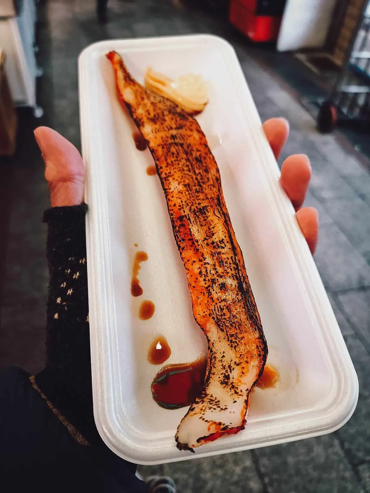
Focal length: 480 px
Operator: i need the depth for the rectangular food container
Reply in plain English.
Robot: From the viewpoint of this photo, the rectangular food container is 24 cm away.
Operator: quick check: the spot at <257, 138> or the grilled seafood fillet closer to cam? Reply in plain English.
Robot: In the comparison between the spot at <257, 138> and the grilled seafood fillet, the closer to the camera is the grilled seafood fillet.
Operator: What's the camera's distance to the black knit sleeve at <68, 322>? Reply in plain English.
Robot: The distance between the camera and the black knit sleeve at <68, 322> comes out to 22 cm.
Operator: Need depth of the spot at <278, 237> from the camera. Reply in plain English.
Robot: From where the picture was taken, the spot at <278, 237> is about 23 cm away.
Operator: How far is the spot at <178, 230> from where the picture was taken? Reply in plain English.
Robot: From where the picture was taken, the spot at <178, 230> is about 24 cm away.
